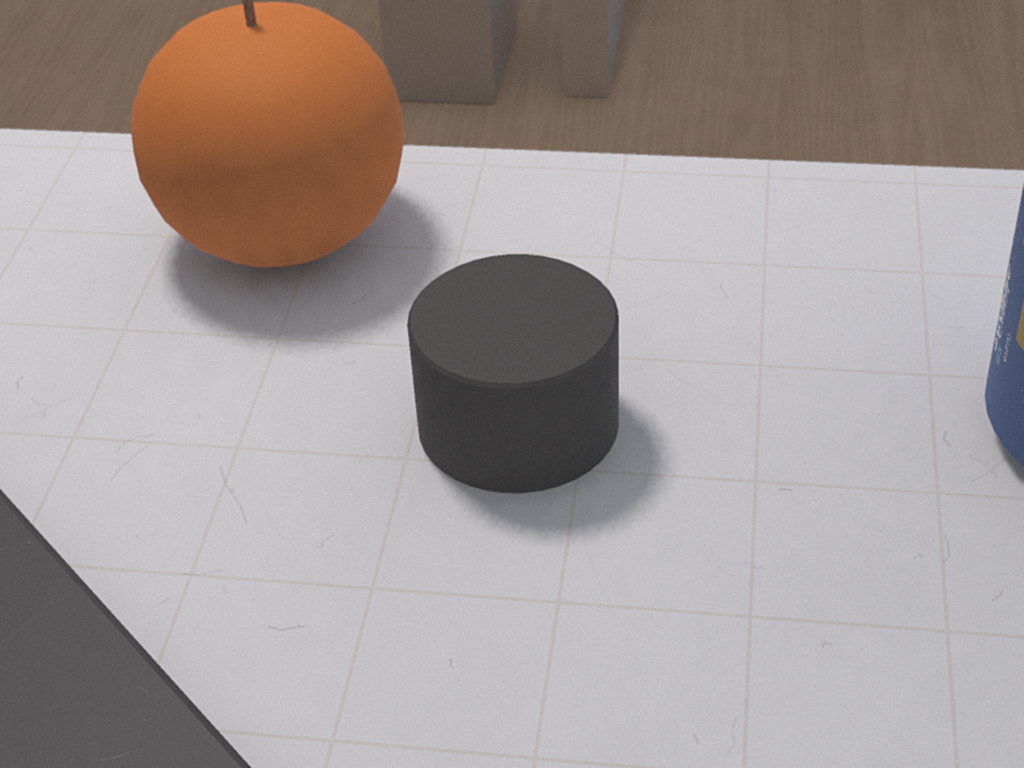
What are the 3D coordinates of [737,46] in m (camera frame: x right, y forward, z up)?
(0.265, 2.012, 0.396)

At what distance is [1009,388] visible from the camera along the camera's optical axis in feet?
1.178

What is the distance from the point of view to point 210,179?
397mm

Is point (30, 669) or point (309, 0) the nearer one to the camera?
point (30, 669)

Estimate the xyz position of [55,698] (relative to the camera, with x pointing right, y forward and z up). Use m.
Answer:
(-0.085, 0.318, -0.058)

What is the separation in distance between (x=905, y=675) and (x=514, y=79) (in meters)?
1.699

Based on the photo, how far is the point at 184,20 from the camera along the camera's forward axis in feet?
6.933

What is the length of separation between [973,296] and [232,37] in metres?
0.187

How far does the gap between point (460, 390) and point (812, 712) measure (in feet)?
0.313

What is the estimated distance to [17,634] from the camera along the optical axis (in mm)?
331

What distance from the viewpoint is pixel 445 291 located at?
1.225 ft

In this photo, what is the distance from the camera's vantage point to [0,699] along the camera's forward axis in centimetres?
31.9

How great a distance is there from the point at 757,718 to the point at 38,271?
8.76 inches

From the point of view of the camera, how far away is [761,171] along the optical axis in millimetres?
458

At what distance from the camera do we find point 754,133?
187.3 cm

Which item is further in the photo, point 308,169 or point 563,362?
point 308,169

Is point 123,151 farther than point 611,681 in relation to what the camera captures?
Yes
